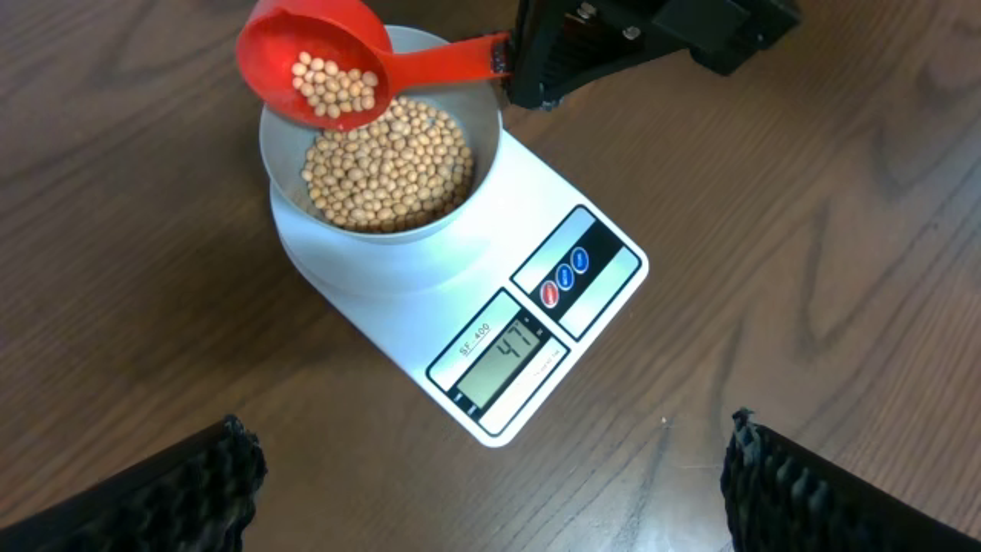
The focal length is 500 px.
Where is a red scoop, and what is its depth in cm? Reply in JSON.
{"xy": [270, 46], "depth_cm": 22.6}
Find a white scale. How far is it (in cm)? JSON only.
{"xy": [482, 301], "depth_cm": 29.1}
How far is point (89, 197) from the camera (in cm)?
31.4
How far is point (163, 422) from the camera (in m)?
0.281
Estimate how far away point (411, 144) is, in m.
0.284
